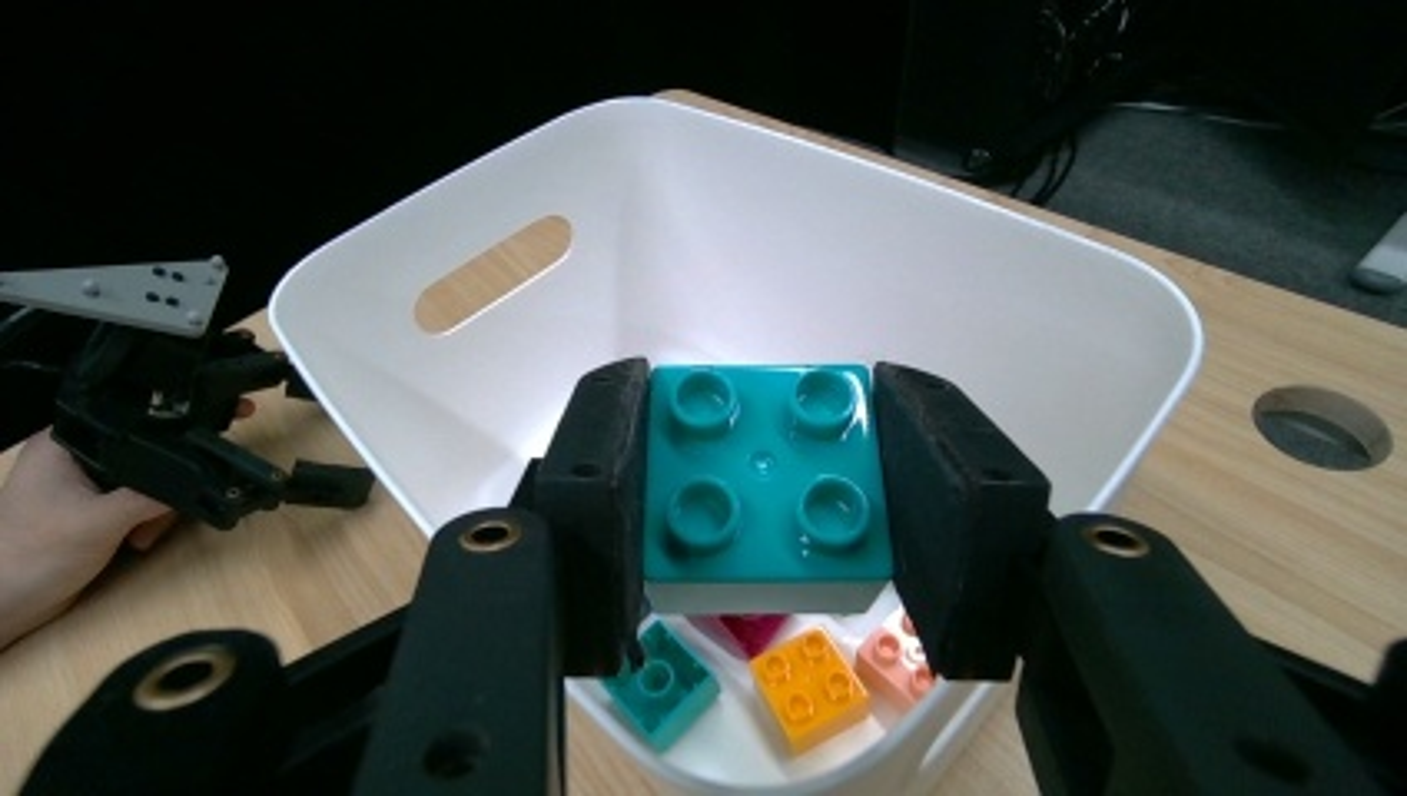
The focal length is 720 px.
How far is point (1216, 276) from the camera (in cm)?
39.2
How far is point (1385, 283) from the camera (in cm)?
117.4
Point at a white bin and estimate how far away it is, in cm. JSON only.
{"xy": [764, 253], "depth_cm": 31.6}
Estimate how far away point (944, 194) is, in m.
0.23
